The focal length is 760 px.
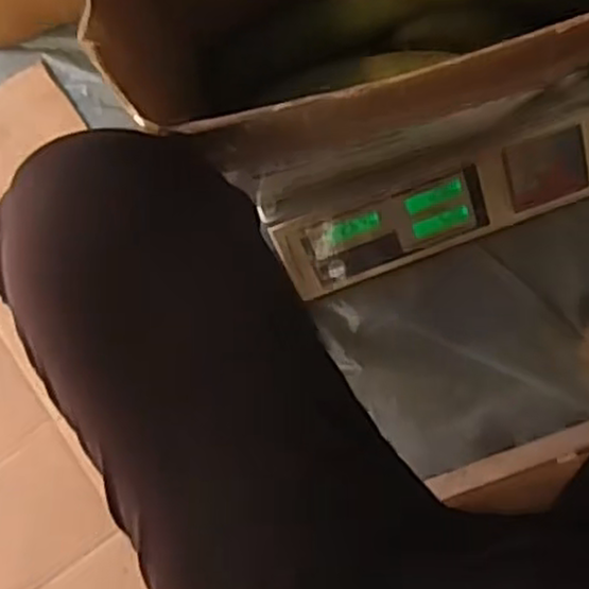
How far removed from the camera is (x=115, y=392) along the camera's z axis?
39.7 centimetres

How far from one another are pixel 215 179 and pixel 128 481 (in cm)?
16.7

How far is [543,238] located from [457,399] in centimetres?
18.4

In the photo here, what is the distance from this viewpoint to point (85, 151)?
0.401 m

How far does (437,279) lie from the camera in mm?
777

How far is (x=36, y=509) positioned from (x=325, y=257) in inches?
16.39

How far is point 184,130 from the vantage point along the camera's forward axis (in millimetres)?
420

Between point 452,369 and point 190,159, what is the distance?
44.0 cm

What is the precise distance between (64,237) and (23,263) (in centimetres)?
2.3

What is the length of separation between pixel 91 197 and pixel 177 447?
0.136 meters

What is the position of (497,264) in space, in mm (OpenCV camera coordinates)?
(209, -32, 768)

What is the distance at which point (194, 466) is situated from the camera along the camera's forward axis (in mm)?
408

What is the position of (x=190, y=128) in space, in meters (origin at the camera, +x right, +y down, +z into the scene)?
(-0.056, -0.092, 0.419)

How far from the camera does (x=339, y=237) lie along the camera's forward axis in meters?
0.732

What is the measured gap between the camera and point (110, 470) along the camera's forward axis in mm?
405

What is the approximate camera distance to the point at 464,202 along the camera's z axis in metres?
0.726

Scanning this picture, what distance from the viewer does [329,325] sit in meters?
0.775

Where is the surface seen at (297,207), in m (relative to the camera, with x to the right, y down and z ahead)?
(0.005, -0.081, 0.694)
